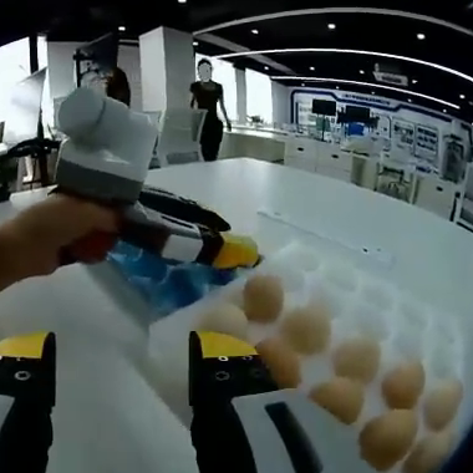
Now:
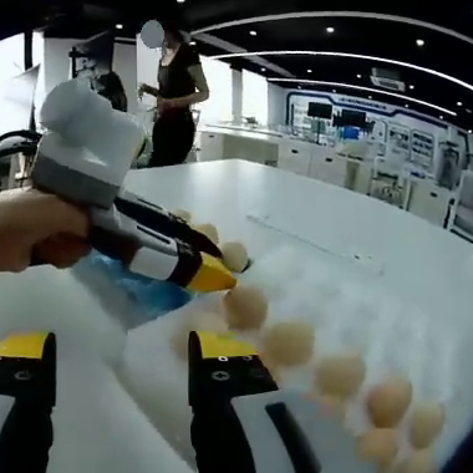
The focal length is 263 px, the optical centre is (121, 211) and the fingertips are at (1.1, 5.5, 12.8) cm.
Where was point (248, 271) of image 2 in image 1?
[260, 266]
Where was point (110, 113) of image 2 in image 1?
[129, 118]
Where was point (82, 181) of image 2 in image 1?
[109, 180]
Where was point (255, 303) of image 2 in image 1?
[272, 295]
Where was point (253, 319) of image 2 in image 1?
[270, 310]
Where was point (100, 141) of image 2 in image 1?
[120, 143]
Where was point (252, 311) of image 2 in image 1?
[269, 302]
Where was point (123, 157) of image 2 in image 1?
[144, 157]
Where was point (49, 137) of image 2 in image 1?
[69, 142]
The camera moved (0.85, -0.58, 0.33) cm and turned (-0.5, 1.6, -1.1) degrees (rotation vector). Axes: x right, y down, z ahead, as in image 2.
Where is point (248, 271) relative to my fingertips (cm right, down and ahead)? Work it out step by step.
In image 1: (260, 266)
Lens distortion: too large to triangulate
Depth ≈ 24.7 cm
Right of the camera ≈ 13.3 cm
Down from the camera ≈ 6.4 cm
Offset = (right, down, depth) - fingertips = (13.3, 6.4, 24.7) - (1.1, 5.5, 12.8) = (12.2, 0.9, 11.9) cm
Would closing now pinch that exact spot? no
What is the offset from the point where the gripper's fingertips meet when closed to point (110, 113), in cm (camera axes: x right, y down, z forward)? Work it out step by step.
In image 1: (129, 118)
Lens distortion: small
With the camera's turn undone = (129, 118) rotated by (0.5, -1.6, 1.1) degrees = (123, 116)
Parallax in x = 123 - 110 = 13 px
Pixels from centre = 123 - 121 = 2 px
Depth = (focal length · move right - pixels from centre · move ahead) / parallax = (263 · 0.85 - 2 · 0.33) / 13 = (223.55 - 0.66) / 13 = 222.89 / 13 = 17.1 cm
Right of the camera ≈ -0.8 cm
Down from the camera ≈ -6.7 cm
Offset = (right, down, depth) - fingertips = (-0.8, -6.7, 17.1) - (1.1, 5.5, 12.8) = (-1.9, -12.2, 4.3) cm
Would closing now pinch that exact spot? no
